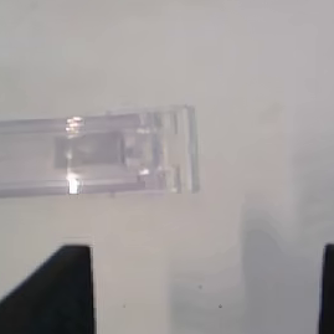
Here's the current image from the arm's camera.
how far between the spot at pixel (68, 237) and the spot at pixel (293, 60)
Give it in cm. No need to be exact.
approximately 13 cm
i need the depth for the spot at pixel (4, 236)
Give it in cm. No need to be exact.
approximately 27 cm
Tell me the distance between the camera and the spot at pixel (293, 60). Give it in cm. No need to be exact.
approximately 27 cm
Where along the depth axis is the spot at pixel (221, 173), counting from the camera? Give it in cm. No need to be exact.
approximately 27 cm
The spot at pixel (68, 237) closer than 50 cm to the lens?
yep
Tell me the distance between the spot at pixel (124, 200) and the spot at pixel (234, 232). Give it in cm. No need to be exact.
approximately 5 cm
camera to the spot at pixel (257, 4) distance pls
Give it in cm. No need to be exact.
approximately 27 cm
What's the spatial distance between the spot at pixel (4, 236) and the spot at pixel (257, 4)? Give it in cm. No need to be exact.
approximately 15 cm
